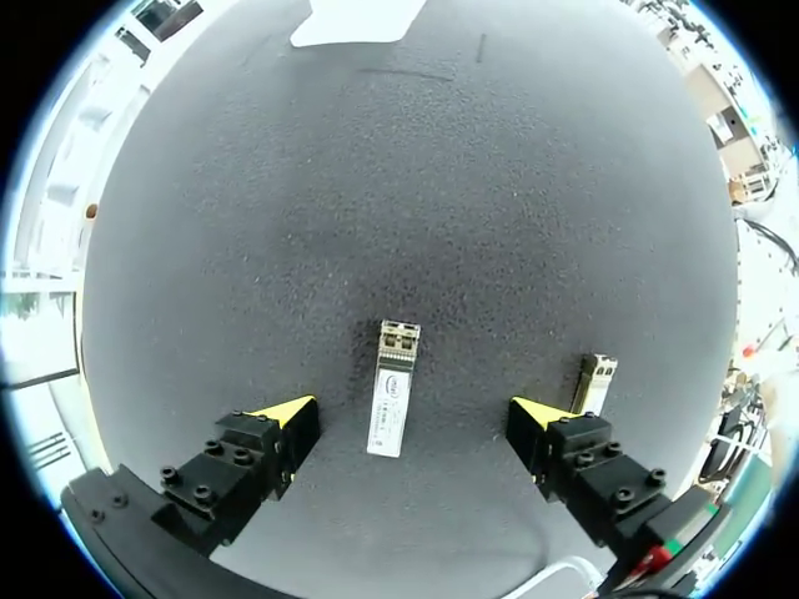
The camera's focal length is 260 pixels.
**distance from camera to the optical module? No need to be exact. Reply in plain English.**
Roughly 10 cm.

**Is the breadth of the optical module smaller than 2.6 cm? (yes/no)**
Yes.

